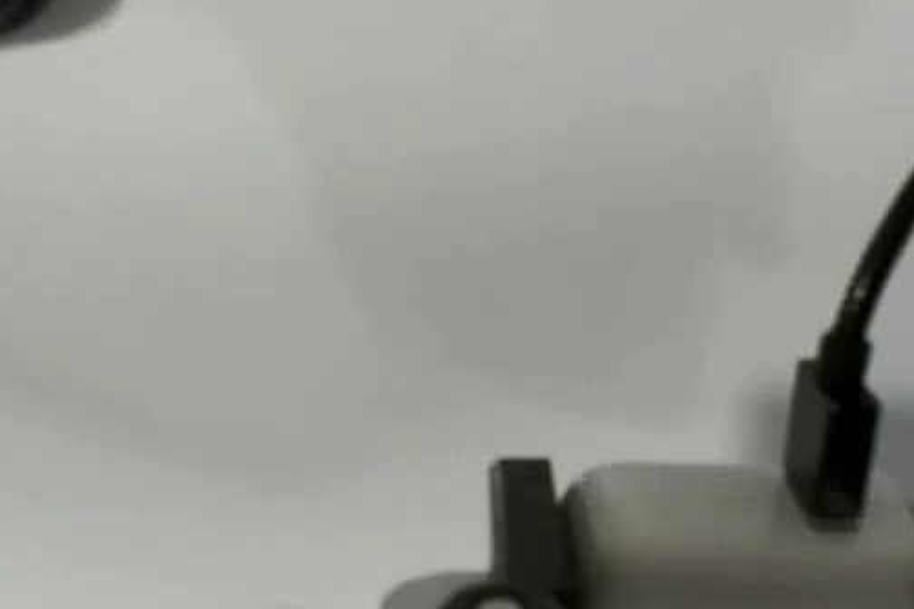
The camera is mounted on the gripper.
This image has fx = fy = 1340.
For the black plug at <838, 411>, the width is 0.4 in.
